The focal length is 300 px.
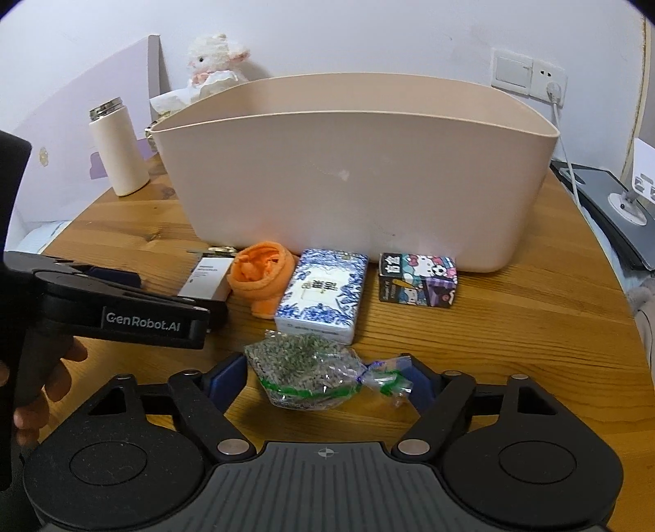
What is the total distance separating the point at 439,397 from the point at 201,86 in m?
0.676

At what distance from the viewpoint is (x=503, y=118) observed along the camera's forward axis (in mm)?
230

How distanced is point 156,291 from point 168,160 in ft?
0.360

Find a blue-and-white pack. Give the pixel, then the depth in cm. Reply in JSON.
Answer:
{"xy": [324, 295], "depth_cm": 18.4}

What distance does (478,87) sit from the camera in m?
0.246

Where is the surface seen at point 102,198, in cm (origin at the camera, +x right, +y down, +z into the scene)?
(-38.7, -15.3, 40.6)

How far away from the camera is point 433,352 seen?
6.89 inches

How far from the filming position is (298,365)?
0.130 m

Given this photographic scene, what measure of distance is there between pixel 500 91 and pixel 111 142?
0.496 metres

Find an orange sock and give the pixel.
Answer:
[262, 274]

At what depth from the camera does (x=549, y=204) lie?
287 millimetres

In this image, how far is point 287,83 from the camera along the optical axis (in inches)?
11.83

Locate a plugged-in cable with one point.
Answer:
[553, 90]

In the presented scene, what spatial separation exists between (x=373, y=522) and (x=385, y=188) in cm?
16.3

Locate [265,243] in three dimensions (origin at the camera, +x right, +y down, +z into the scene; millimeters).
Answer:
(-45, -32, 222)

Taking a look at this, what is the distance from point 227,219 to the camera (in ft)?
0.726

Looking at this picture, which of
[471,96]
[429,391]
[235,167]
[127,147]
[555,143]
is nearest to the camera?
[429,391]

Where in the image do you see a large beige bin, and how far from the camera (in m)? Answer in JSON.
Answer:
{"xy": [348, 184], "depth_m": 0.172}

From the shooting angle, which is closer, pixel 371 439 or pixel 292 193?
pixel 371 439

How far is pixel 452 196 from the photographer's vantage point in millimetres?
162

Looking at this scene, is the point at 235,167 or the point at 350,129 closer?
the point at 350,129

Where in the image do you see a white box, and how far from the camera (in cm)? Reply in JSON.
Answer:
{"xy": [209, 276], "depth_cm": 21.4}

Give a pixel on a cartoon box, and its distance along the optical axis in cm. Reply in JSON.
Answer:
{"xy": [418, 278], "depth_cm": 18.7}
